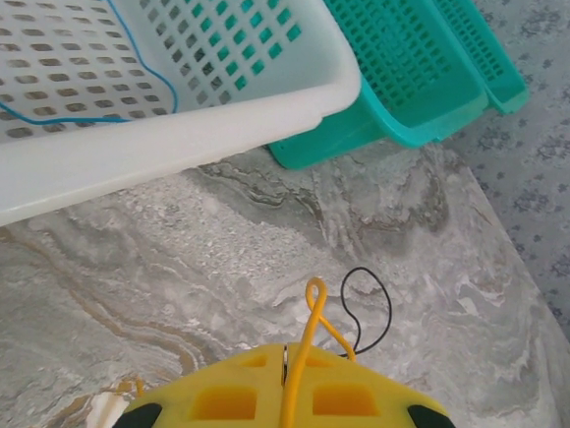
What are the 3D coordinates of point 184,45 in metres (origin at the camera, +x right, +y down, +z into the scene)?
(-0.062, -0.103, 0.237)

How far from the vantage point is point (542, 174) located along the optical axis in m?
0.601

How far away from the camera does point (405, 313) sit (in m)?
0.326

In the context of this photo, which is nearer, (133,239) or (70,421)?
(70,421)

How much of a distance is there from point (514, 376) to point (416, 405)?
0.428 metres

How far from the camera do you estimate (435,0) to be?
0.612 m

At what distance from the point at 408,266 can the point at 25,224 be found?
30.4 centimetres

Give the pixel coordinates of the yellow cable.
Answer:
[298, 377]

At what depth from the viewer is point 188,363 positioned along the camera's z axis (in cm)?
19.1

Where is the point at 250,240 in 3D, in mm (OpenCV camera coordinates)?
(-23, 17, 252)

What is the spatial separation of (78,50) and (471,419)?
0.397 meters

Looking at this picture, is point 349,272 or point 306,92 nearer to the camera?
point 306,92

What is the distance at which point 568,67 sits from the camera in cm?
55.8

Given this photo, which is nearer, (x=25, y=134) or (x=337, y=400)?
(x=337, y=400)

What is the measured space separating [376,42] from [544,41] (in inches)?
12.66

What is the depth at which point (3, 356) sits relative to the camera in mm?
146

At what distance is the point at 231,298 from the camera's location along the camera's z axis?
8.80 inches

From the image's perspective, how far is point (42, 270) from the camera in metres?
0.168
